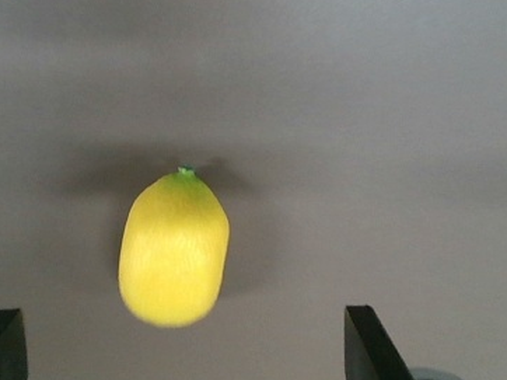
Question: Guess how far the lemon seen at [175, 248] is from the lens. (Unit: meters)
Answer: Maybe 0.272 meters.

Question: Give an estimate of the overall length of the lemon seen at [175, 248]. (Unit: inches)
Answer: Around 3.4 inches long.

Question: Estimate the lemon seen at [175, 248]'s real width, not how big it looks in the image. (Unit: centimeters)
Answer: I'd estimate 5.5 centimeters.

